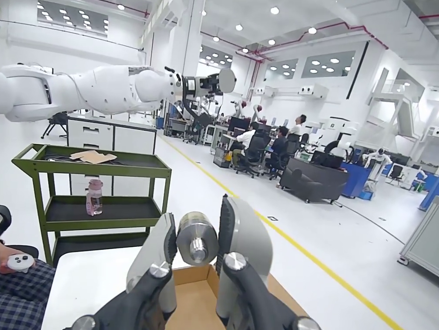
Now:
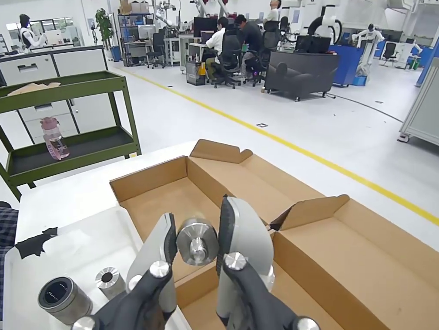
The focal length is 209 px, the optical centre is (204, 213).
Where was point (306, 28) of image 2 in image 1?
[323, 146]
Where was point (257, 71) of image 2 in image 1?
[275, 168]
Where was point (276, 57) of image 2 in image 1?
[294, 163]
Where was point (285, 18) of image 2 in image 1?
[306, 134]
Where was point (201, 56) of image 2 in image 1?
[230, 145]
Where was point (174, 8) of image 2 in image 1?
[216, 103]
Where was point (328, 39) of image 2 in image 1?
[341, 158]
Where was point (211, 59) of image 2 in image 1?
[238, 151]
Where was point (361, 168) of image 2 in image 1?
[360, 282]
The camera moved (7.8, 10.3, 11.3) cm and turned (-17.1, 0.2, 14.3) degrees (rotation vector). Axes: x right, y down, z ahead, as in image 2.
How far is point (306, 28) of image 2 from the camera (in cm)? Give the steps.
Match in image 1: (323, 146)
Lens distortion: too large to triangulate
Estimated depth: about 288.8 cm
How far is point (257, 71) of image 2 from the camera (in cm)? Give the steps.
Match in image 1: (275, 168)
Lens distortion: small
Without the rotation = (275, 168) rotated by (17.1, -0.2, -14.3) degrees = (260, 77)
Disparity in y = 77 - 71 = 6 px, too small to triangulate
Estimated depth: about 377.5 cm
